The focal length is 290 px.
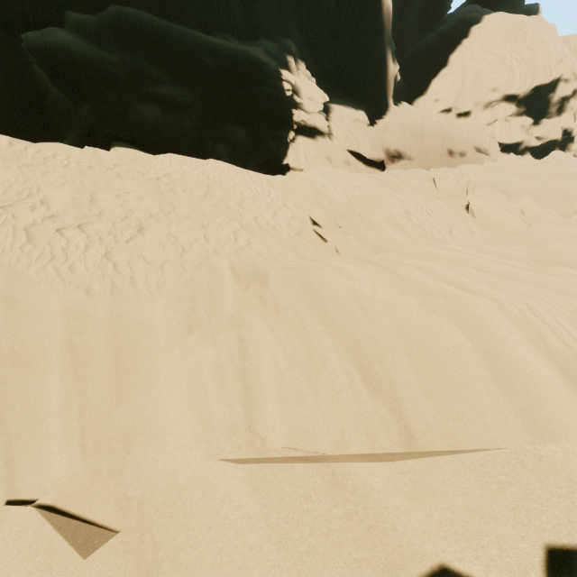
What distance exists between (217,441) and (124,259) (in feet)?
15.0

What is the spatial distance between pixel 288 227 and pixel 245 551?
31.8ft

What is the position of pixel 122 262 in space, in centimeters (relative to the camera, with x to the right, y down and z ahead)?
(-348, -54, 604)

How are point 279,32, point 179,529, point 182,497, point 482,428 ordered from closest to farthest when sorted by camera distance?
point 179,529 → point 182,497 → point 482,428 → point 279,32

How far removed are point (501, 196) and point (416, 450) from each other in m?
12.2

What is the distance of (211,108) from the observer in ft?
58.9

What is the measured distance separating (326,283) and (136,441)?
324cm

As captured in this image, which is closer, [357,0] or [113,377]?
[113,377]

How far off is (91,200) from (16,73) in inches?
621

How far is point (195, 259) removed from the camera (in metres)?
6.71

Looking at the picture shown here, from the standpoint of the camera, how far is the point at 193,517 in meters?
2.05

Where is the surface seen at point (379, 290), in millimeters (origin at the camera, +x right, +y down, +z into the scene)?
(1432, 36, 4559)

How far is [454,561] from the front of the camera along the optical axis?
143 cm

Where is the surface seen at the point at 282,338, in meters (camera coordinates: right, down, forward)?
(-0.08, 0.72, 4.17)

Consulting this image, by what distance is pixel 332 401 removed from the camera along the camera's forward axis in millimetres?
3859

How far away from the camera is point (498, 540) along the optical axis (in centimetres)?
145

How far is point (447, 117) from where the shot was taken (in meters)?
32.8

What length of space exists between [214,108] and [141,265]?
52.9 feet

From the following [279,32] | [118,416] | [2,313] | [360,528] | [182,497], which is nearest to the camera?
[360,528]

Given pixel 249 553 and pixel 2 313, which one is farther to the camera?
pixel 2 313

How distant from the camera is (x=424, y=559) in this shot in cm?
148

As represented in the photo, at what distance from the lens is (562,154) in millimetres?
14578

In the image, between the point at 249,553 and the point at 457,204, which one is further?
the point at 457,204
